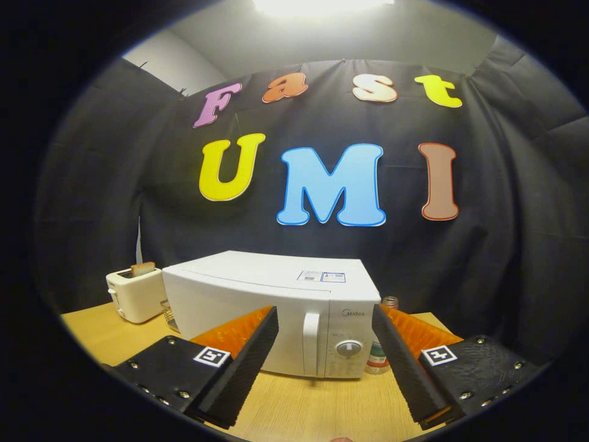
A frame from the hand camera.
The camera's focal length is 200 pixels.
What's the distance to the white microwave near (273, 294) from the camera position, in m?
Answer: 0.252 m
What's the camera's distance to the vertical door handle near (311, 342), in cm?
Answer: 22.3 cm
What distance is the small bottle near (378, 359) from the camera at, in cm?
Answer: 24.5 cm
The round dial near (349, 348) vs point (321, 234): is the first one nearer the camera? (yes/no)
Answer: yes
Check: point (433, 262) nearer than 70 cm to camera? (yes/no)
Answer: yes
